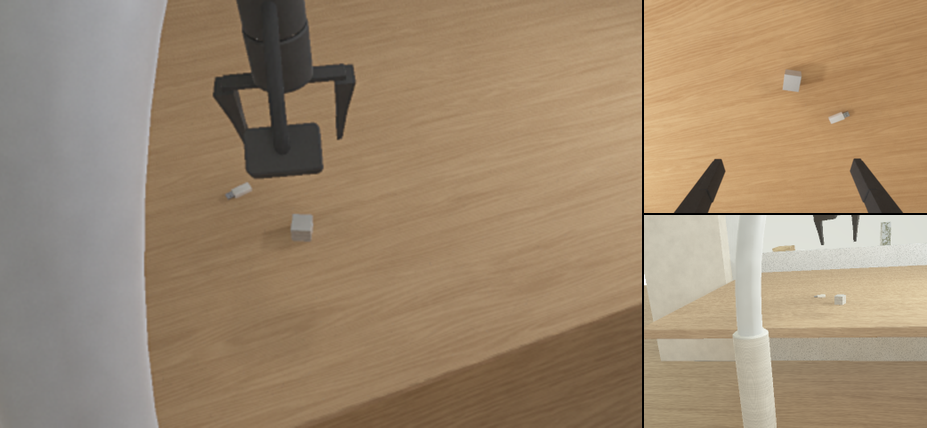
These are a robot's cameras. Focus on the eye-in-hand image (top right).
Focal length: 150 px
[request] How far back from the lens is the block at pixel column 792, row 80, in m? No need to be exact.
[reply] 0.27m
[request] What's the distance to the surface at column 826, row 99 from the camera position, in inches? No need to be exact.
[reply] 12in
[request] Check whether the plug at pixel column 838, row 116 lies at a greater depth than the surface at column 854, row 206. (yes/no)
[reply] no
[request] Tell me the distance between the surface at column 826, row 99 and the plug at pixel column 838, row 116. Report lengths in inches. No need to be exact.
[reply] 2in
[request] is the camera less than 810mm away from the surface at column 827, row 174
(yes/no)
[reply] yes
